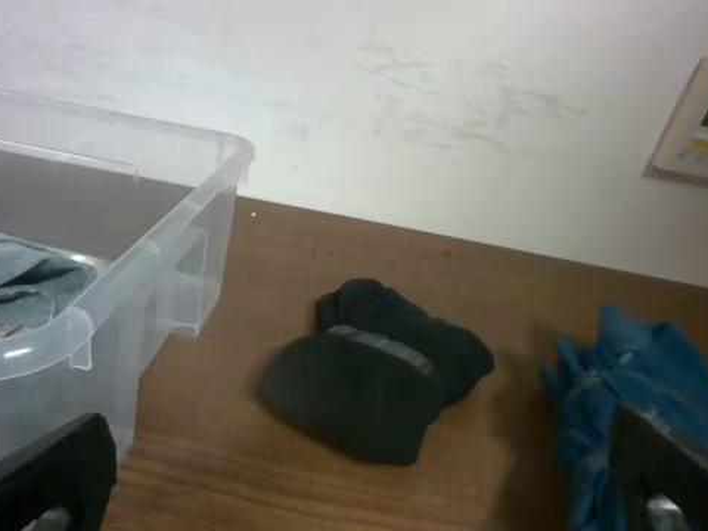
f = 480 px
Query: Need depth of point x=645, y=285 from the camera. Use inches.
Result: 25.2 in
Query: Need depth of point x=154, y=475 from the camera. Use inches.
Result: 10.3 in
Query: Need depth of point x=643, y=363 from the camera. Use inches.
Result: 14.0 in
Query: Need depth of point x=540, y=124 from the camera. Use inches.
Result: 22.7 in
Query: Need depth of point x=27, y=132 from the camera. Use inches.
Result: 14.4 in
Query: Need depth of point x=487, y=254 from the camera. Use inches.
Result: 24.5 in
